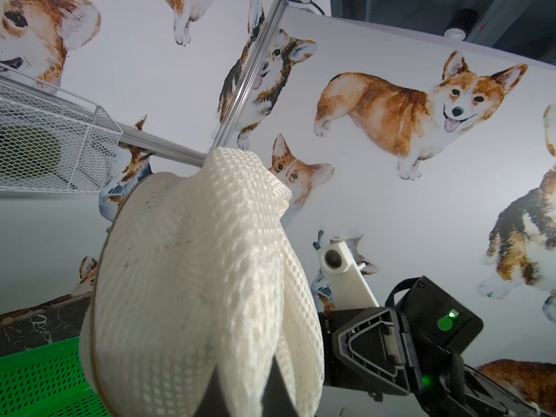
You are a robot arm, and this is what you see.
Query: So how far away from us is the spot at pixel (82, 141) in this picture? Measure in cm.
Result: 29.2 cm
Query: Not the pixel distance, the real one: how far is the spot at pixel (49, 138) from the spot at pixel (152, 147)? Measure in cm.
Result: 27.0 cm
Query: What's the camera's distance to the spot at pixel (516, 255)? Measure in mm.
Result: 580 mm
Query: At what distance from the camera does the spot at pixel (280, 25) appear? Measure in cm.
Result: 75.3 cm
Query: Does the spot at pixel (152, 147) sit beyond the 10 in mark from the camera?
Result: Yes
